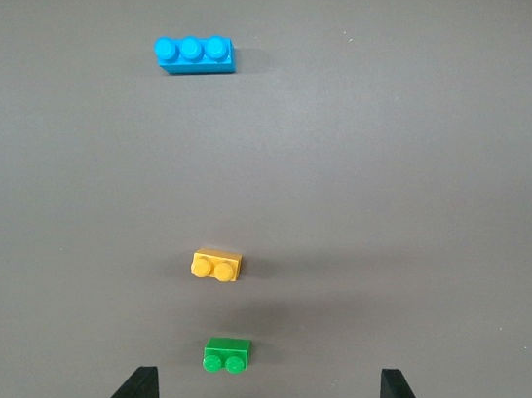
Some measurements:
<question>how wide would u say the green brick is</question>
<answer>65 mm.</answer>
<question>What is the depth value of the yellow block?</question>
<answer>512 mm.</answer>
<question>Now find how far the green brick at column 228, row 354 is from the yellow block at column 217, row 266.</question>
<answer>136 mm.</answer>
